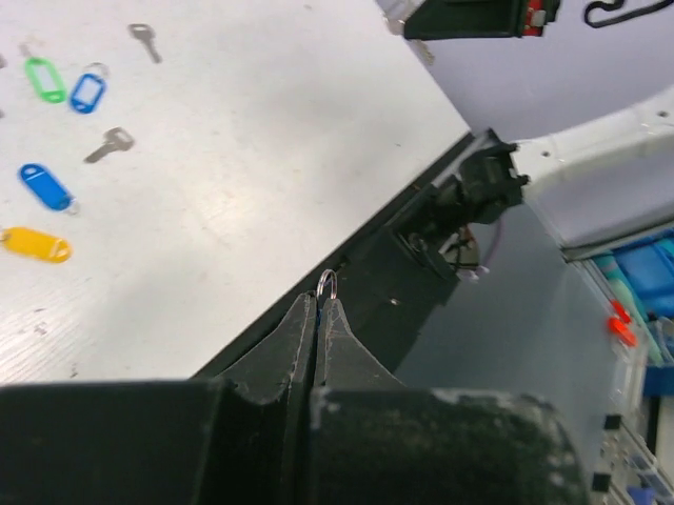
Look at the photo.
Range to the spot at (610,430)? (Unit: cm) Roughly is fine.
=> 69 cm.
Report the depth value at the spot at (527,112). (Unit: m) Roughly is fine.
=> 0.76 m.
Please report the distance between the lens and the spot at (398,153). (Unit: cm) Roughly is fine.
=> 65 cm.
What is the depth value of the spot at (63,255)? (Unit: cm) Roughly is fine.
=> 35 cm.
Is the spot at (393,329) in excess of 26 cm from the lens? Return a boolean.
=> True
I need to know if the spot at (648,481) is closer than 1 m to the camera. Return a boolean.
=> True
